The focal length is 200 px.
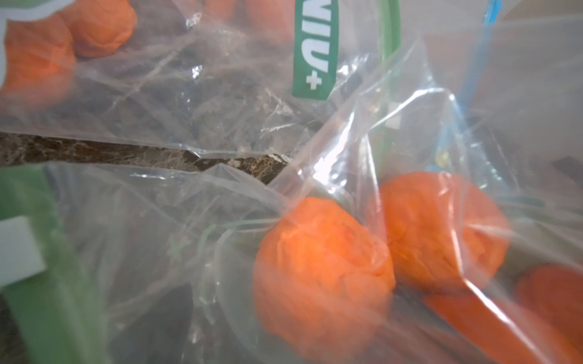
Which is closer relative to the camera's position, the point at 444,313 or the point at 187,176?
the point at 444,313

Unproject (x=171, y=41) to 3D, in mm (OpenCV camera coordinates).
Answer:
(-108, -121, 188)

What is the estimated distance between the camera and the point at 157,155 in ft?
0.468

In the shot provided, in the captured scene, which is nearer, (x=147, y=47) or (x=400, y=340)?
(x=400, y=340)

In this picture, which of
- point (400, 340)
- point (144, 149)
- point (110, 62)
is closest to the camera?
point (400, 340)

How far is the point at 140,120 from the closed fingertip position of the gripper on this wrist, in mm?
151

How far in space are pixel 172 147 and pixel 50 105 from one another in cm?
7.7

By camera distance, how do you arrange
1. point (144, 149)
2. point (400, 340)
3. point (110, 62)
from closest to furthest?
point (400, 340), point (144, 149), point (110, 62)

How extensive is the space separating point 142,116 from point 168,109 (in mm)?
19

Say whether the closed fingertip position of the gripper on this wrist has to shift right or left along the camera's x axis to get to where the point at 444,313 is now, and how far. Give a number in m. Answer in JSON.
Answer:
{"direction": "right", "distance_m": 0.076}

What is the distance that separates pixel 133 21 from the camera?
169 mm

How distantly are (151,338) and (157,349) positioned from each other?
0.014 metres

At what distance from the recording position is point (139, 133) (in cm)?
14.3

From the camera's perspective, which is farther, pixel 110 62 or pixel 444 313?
pixel 110 62

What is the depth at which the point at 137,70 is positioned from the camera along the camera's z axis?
165 mm

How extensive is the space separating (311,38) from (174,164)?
116 millimetres

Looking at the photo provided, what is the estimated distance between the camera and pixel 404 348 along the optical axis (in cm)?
8.1

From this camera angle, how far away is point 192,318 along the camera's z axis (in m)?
0.096

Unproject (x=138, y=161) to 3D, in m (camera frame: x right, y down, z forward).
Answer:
(-0.102, -0.012, 0.139)

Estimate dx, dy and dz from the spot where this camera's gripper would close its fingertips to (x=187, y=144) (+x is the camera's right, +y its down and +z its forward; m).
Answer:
(-0.076, -0.076, 0.057)

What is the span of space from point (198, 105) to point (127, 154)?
6.2 cm

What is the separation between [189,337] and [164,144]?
11.5cm

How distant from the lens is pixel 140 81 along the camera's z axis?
0.163 m

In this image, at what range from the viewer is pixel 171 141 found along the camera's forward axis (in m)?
0.149

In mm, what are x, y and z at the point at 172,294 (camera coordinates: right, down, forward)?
(-59, 54, 104)

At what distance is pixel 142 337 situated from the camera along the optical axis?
0.066m
